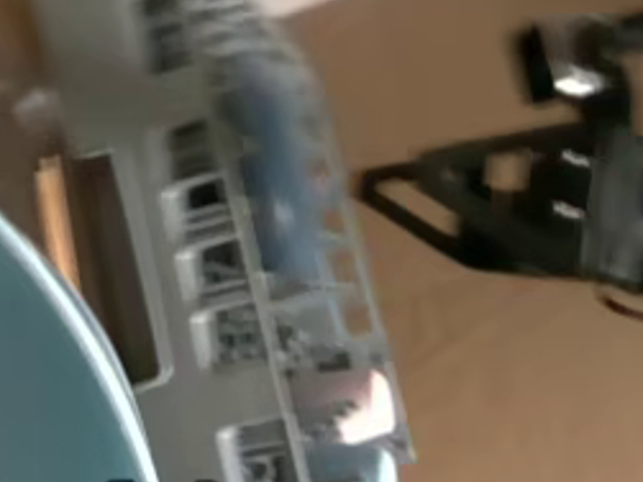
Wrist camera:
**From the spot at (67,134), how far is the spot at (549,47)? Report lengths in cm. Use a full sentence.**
The vector from the spot at (67,134) to the spot at (549,47) has a length of 28.7 cm.

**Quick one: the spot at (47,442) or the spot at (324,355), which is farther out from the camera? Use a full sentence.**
As for the spot at (324,355) and the spot at (47,442), the farther away is the spot at (324,355).

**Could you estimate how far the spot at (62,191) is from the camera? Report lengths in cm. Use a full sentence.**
In this image, the depth of the spot at (62,191) is roughly 48.4 cm.

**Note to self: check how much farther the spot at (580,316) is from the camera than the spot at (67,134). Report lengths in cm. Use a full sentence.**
From the viewpoint, the spot at (580,316) is farther than the spot at (67,134) by approximately 53.8 cm.

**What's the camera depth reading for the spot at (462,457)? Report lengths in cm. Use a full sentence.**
Relative to the camera, the spot at (462,457) sits at a depth of 107.3 cm.

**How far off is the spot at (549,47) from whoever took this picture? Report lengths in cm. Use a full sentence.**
The spot at (549,47) lies at roughly 42.3 cm from the camera.

